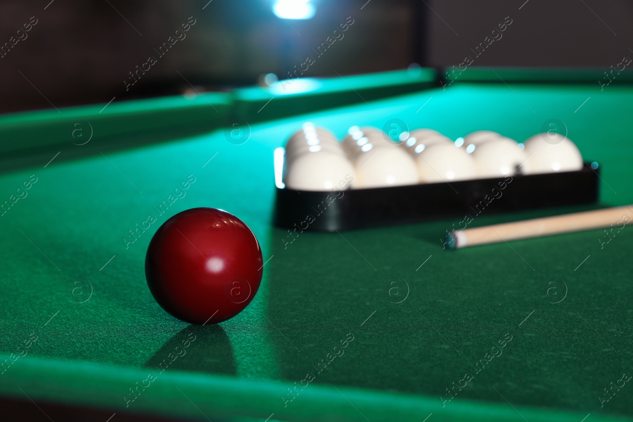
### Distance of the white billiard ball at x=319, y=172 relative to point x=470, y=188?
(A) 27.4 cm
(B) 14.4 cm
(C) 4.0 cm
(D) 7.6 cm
B

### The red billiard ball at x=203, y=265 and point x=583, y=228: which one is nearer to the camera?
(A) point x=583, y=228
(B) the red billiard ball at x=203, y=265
B

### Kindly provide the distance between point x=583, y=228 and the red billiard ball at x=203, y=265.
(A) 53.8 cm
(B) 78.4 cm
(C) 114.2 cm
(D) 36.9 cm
D

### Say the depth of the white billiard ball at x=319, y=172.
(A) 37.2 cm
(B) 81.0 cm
B

